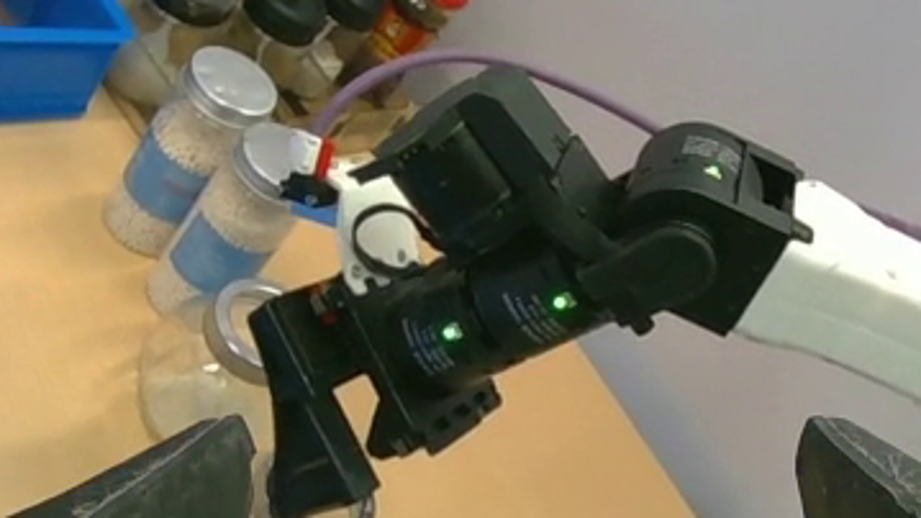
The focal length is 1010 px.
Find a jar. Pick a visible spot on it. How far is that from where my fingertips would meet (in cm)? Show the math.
Where the fingertips would meet: at (524, 436), depth ≈ 14.9 cm
Jar: at (224, 96), depth ≈ 59.4 cm
Ahead = object depth - fingertip depth = 59.4 - 14.9 = 44.5 cm
Right of the fingertips ≈ -19.6 cm
Down from the fingertips ≈ -15.4 cm
Total distance = sqrt(ahead^2 + right^2 + down^2) = sqrt(44.5^2 + (-19.6)^2 + (-15.4)^2) = 51.0 cm
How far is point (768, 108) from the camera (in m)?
0.823
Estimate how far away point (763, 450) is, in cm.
88.7
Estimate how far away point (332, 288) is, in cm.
45.7
